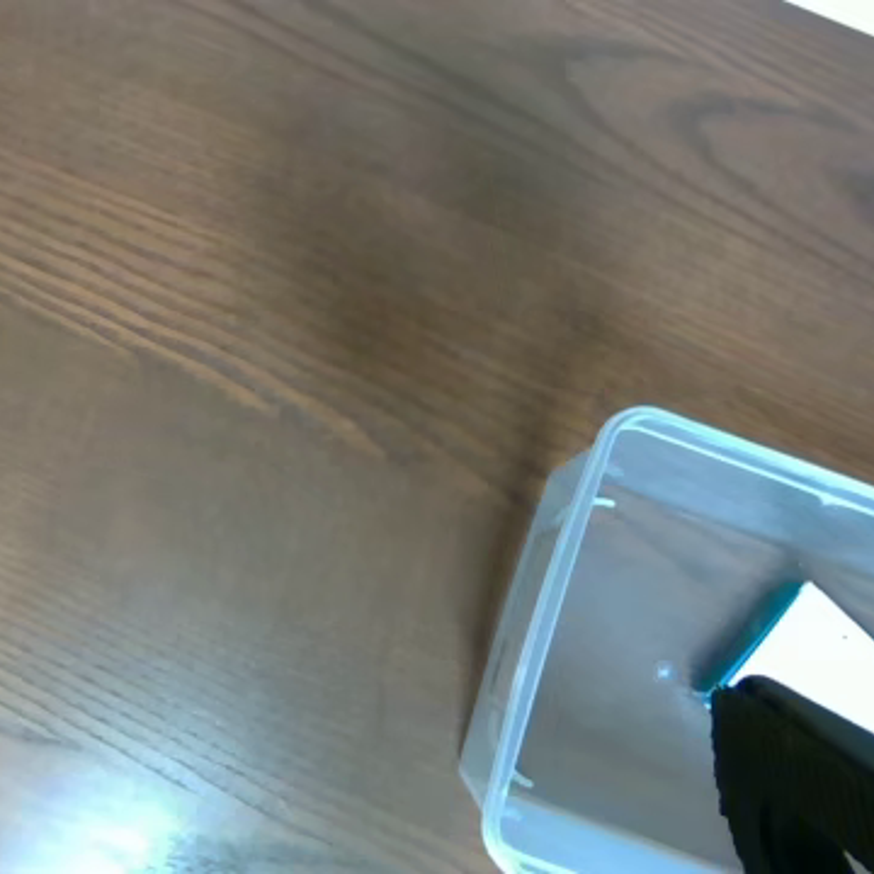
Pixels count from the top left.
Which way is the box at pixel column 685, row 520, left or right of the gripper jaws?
right
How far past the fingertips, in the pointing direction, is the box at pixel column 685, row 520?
274 mm
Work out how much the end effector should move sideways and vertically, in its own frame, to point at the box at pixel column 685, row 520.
right 178 mm; down 144 mm
